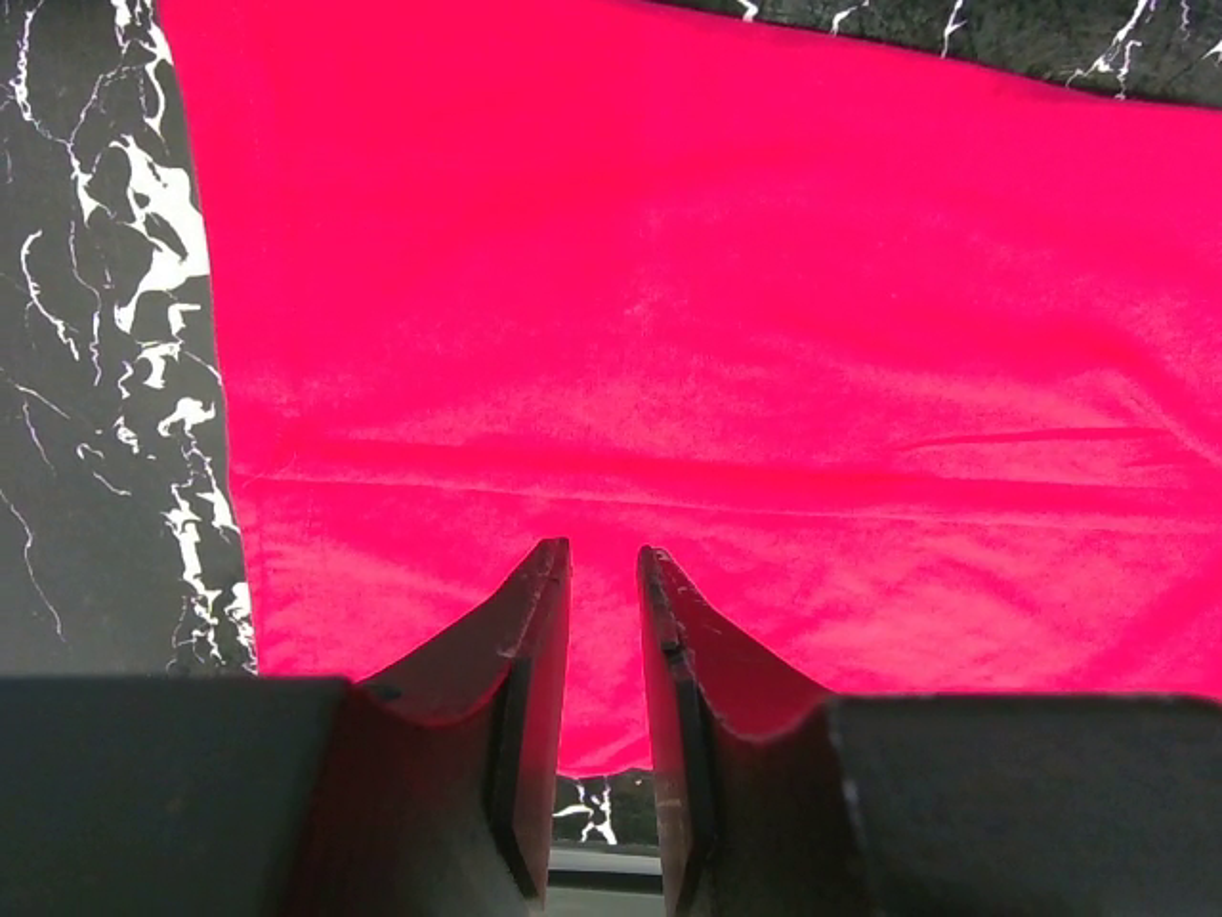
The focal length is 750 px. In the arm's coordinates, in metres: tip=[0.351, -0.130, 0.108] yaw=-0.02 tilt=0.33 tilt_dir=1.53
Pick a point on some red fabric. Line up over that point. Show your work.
Red fabric: pixel (842, 319)
Where the gripper would land: (605, 371)
Offset right in the picture ≈ 0.070 m
Offset up in the picture ≈ 0.018 m
Picture right, in the arm's axes = (cos(yaw), sin(yaw)) = (cos(-0.02), sin(-0.02)) = (1.000, -0.020)
Picture up, in the arm's axes = (-sin(yaw), cos(yaw)) = (0.020, 1.000)
Move = offset right × picture right + offset up × picture up = 0.070 × (1.000, -0.020) + 0.018 × (0.020, 1.000) = (0.070, 0.017) m
Target = tip + move = (0.351, -0.130) + (0.070, 0.017) = (0.421, -0.113) m
Distance to move = √(0.070² + 0.017²) = 0.072 m
Lined up already (within 0.02 m)? 0.072 ≥ 0.02, so no
